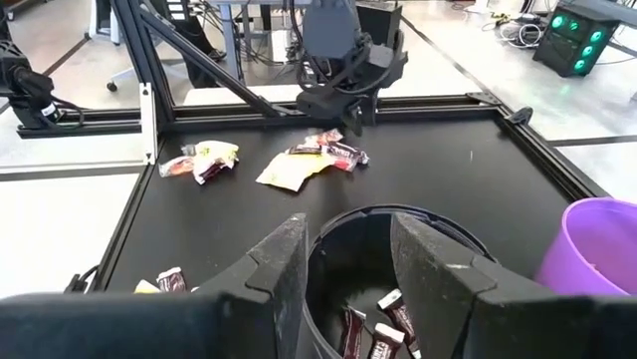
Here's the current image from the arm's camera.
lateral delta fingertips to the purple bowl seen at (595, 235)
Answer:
right: 33.5 cm
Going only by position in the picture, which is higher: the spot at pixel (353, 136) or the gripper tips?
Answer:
the spot at pixel (353, 136)
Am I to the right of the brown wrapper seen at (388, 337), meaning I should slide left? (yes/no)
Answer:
no
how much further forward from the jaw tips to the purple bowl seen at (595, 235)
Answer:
25.3 cm
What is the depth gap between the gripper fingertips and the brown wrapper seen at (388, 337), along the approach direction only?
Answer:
16.5 cm
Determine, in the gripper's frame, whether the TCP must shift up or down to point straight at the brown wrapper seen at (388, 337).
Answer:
down
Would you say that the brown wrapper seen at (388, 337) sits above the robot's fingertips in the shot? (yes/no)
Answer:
no
